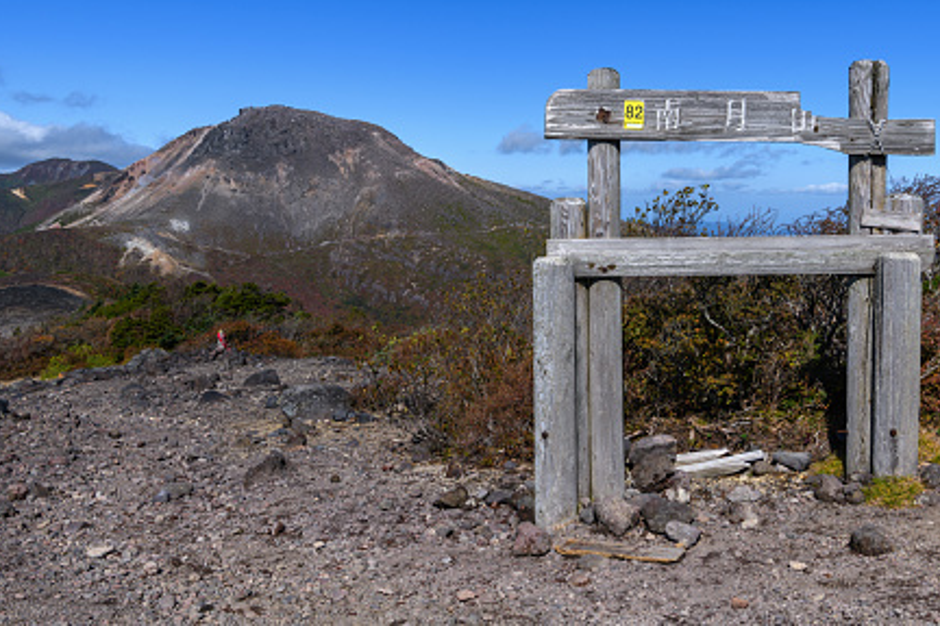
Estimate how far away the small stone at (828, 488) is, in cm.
630.1
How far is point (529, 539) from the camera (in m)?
5.55
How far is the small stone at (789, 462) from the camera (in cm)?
694.9
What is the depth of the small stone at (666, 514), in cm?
575.8
